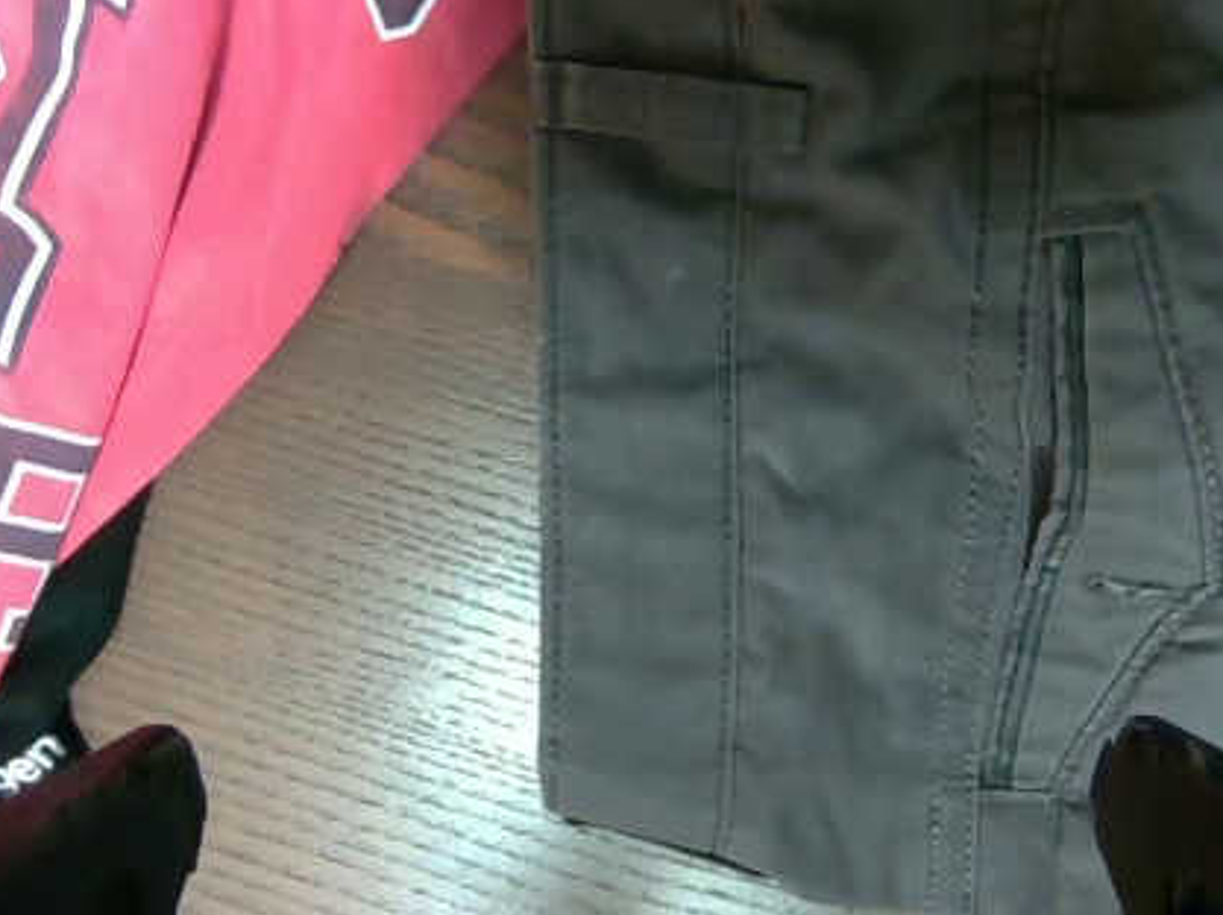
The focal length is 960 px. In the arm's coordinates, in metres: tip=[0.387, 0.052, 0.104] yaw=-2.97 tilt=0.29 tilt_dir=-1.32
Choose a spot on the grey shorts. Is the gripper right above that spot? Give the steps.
Grey shorts: at (1063, 200)
Where the gripper would land: (658, 504)
Gap right in the picture ≈ 0.081 m
Gap up in the picture ≈ 0.065 m
Picture right, in the arm's axes = (cos(yaw), sin(yaw)) = (cos(-2.97), sin(-2.97)) = (-0.985, -0.171)
Picture up, in the arm's axes = (-sin(yaw), cos(yaw)) = (0.171, -0.985)
Move = gap right * picture right + gap up * picture up = 0.081 * (-0.985, -0.171) + 0.065 * (0.171, -0.985) = (-0.069, -0.078) m
Target = tip + move = (0.387, 0.052) + (-0.069, -0.078) = (0.318, -0.026) m
Length of the move = sqrt((-0.069)^2 + (-0.078)^2) = 0.104 m
Lined up (within 0.02 m)? 0.104 >= 0.02, so no
